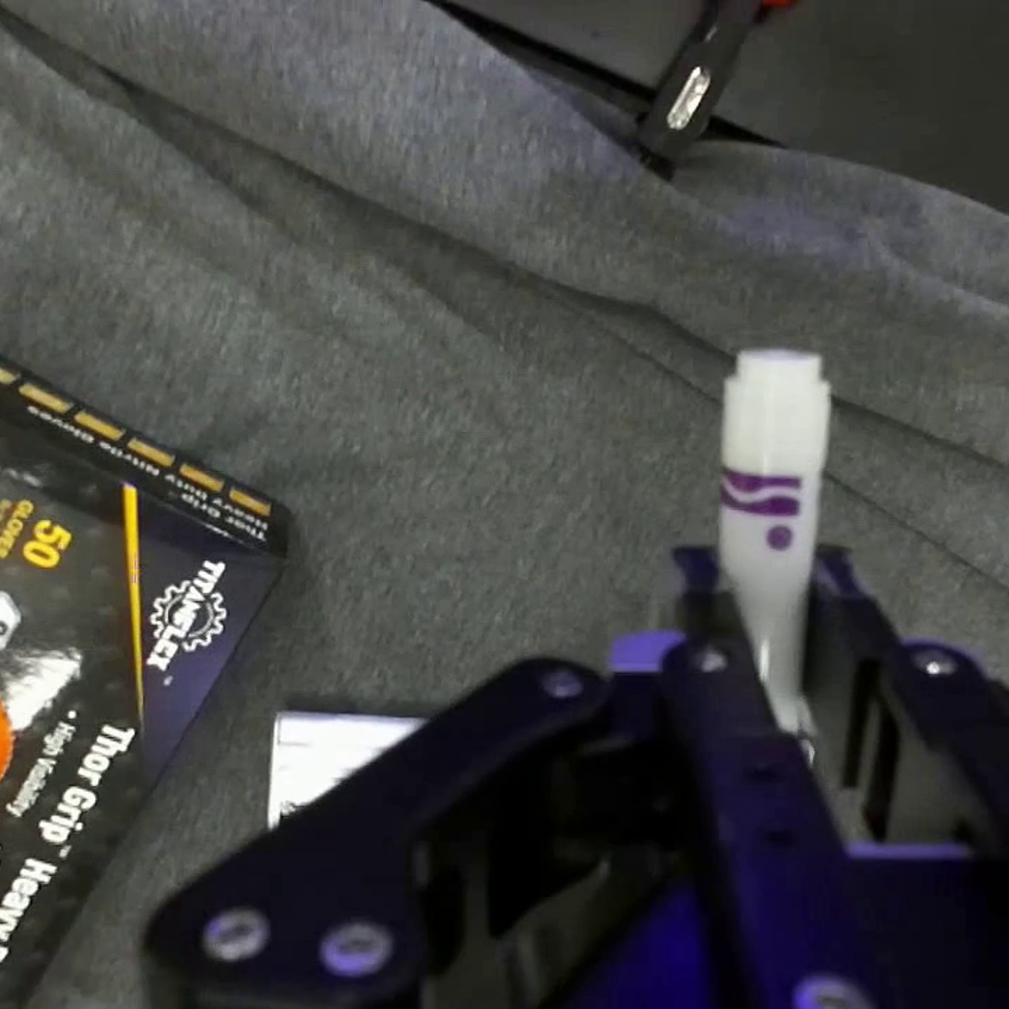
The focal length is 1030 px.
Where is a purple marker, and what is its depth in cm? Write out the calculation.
Location: (774, 401)
Edges: (719, 538), (815, 542)
Apparent size = √((815 - 719)² + (542 - 538)²) = 96 px
True size ≈ 1.4 cm
Distance = focal length · true size / apparent size = 1030 · 1.4 / 96 = 15.0 cm
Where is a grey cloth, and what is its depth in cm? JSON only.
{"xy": [325, 243], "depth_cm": 34.5}
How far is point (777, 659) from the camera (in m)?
0.160
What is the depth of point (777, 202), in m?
0.344
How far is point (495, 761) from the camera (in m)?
0.105
